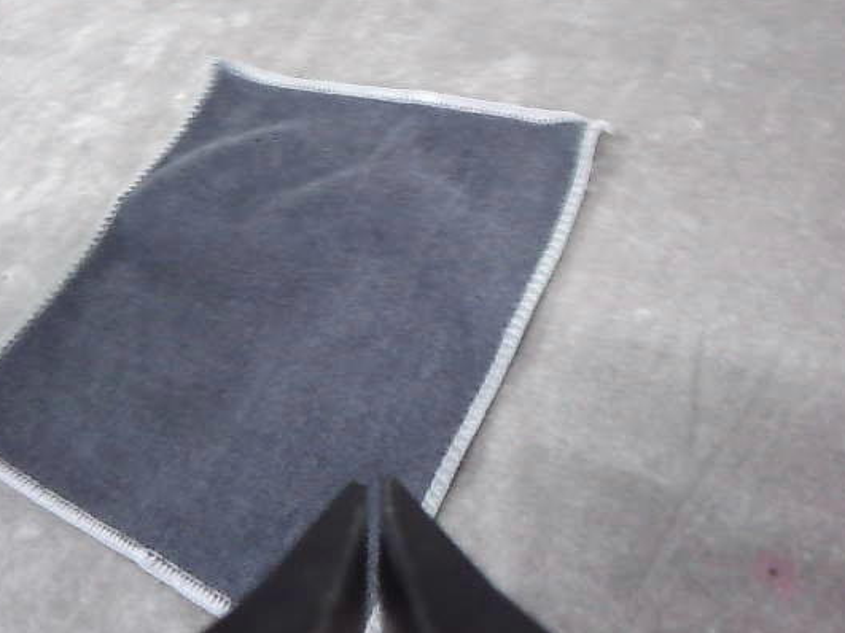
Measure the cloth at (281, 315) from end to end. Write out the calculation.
Real size ≈ 25.0 cm
Edges: (128, 557), (423, 93)
Size in the image = √((423 − 128)² + (557 − 93)²) = 550 px
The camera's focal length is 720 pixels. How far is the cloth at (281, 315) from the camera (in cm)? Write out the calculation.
Distance = focal length × real size / size in the image = 720 × 25.0 / 550 = 32.7 cm
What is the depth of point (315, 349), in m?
0.297
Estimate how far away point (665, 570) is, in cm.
21.6
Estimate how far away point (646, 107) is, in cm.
31.0
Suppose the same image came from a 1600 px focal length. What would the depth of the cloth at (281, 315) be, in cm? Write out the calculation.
Distance = focal length × real size / size in the image = 1600 × 25.0 / 550 = 72.7 cm
